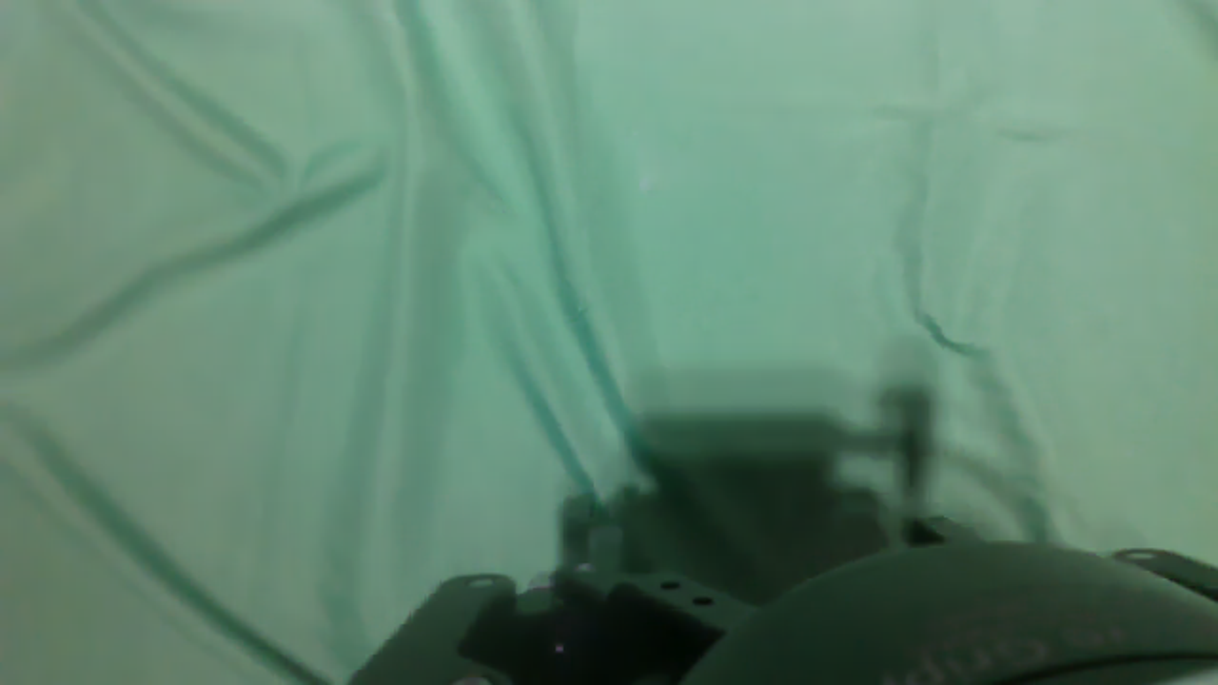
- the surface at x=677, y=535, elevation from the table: 0.0 cm.
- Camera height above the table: 42.1 cm.
